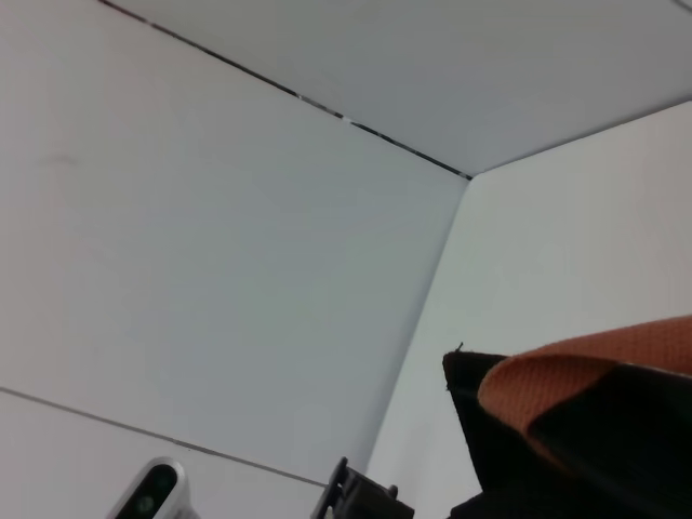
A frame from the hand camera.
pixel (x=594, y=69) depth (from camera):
505 mm.
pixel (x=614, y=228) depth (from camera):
506 mm.
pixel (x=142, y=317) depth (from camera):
679 mm.
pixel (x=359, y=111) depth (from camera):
721 mm.
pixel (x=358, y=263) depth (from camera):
750 mm.
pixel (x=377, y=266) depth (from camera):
756 mm.
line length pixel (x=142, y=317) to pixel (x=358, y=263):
241 mm.
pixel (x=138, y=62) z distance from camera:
681 mm.
